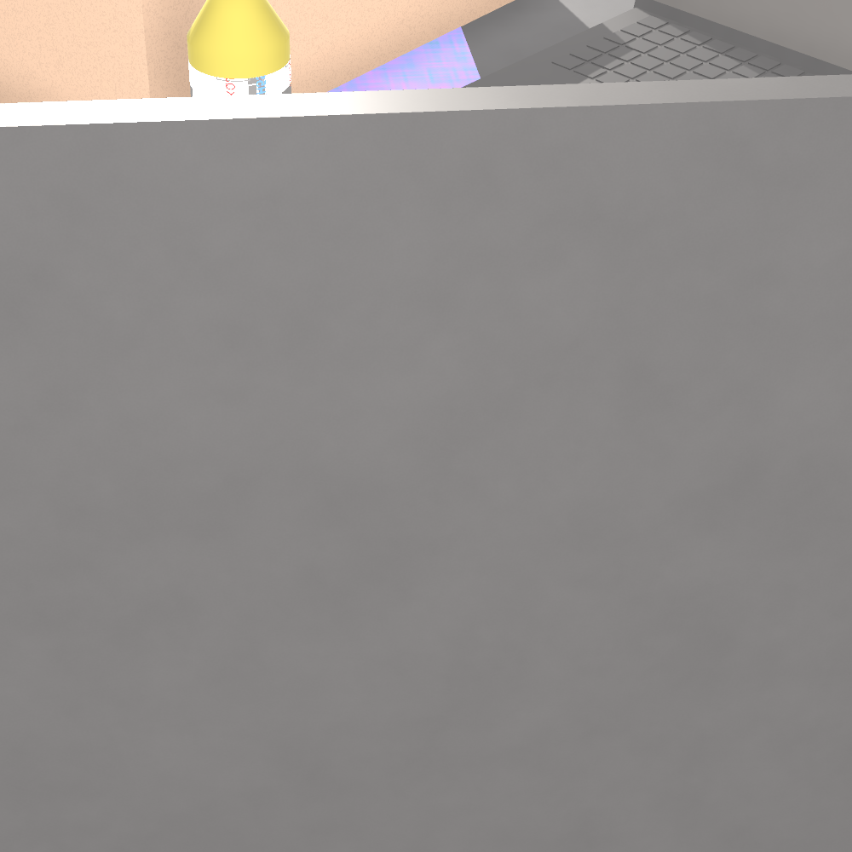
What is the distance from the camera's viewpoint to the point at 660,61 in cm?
112.6

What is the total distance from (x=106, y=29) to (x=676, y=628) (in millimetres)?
482

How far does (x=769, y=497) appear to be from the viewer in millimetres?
786

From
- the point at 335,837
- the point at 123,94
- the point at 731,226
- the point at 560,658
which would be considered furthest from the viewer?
the point at 123,94

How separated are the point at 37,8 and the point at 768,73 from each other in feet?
1.575

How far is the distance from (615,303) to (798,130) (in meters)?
0.104

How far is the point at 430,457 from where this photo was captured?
29.39 inches

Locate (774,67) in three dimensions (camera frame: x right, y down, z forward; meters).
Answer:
(0.236, -0.243, 1.124)

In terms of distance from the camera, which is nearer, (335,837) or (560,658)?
(560,658)

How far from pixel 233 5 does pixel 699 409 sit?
37.0 cm

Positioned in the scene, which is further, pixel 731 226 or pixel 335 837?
pixel 335 837

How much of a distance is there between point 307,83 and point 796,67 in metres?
0.332

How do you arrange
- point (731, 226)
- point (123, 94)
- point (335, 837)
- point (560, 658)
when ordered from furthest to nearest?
point (123, 94), point (335, 837), point (560, 658), point (731, 226)

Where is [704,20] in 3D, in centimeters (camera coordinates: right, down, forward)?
(19.6, -28.6, 116.8)

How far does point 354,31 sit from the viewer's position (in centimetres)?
110.5

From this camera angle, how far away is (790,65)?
44.42 inches

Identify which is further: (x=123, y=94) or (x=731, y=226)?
(x=123, y=94)

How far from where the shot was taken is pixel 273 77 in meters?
0.945

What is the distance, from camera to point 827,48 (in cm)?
111.1

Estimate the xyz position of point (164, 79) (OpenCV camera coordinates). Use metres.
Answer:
(-0.155, -0.206, 0.983)

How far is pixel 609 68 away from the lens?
1116mm

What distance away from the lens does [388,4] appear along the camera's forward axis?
1122 millimetres

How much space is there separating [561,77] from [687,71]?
87mm
